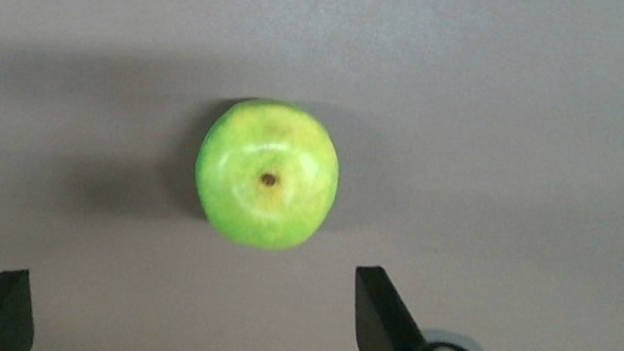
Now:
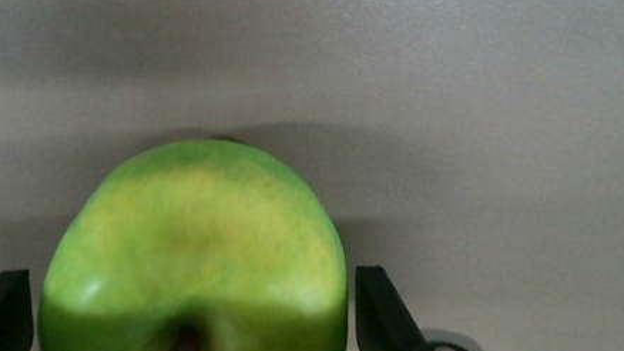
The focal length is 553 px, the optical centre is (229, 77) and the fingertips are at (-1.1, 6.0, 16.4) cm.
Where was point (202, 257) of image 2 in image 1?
[283, 137]
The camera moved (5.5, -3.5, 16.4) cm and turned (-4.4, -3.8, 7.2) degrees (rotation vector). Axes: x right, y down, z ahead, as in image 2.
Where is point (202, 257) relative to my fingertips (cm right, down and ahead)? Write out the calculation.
Match in image 1: (283, 137)
Lens distortion: small
With the camera's turn undone = (283, 137) rotated by (4.4, 3.8, -7.2) degrees = (324, 85)
Parallax in y = 85 - 257 = -172 px
Pixels from centre = 85 - 77 = 8 px
Depth = (focal length × move down - pixels from centre × move ahead) / parallax = (553 × (-3.5) - 8 × 16.4) / (-172) = (-1935.5 - 131.2) / (-172) = -2066.7 / (-172) = 12.0 cm
Right of the camera = (x - centre x) × depth / focal length = (202 - 229) × 12.0 / 553 = -0.6 cm
Down from the camera = (y - centre y) × depth / focal length = (257 - 77) × 12.0 / 553 = 3.9 cm
From the fingertips = (right, down, depth) - fingertips = (-0.6, 3.9, 12.0) - (-1.1, 6.0, 16.4) = (0.5, -2.1, -4.4) cm
Between the fingers? no
